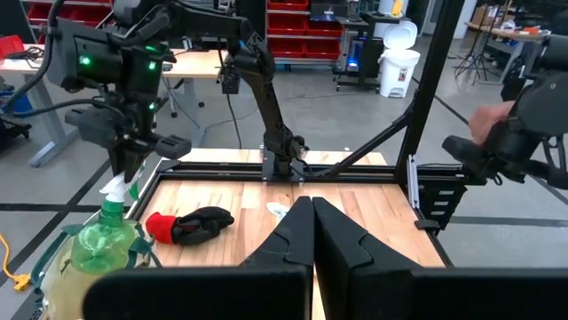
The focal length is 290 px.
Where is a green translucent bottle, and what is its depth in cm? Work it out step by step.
Location: (103, 241)
Opposite edges: (93, 273), (117, 199)
Span in pixels = sqrt((117 - 93)**2 + (273 - 199)**2) = 78 px
Real span ~ 11.4 cm
Distance = focal length * real span / span in pixels = 290 * 11.4 / 78 = 42.4 cm
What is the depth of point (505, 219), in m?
2.080
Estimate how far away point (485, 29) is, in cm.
487.8
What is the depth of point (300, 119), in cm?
332.0
